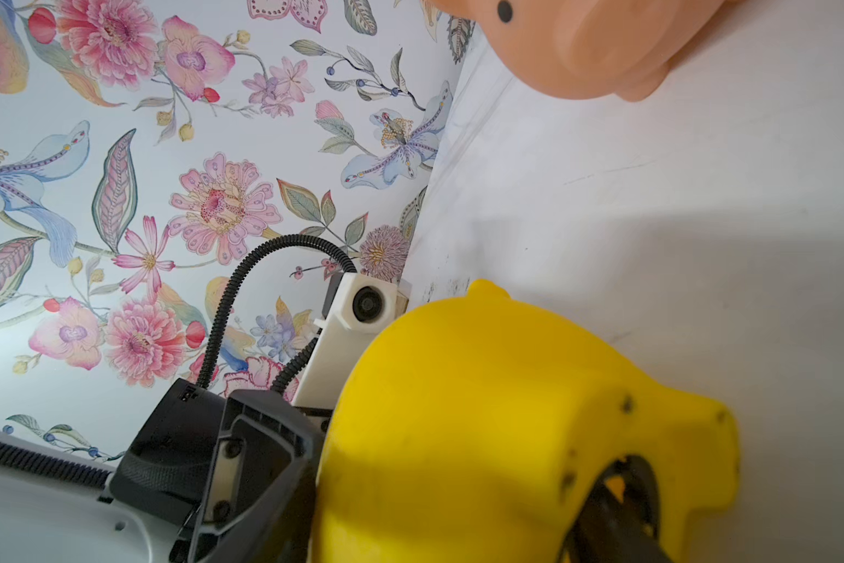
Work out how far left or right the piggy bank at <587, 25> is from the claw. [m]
0.047 meters right, roughly.
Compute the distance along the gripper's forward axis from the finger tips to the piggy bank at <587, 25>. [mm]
Around 74 millimeters to go.
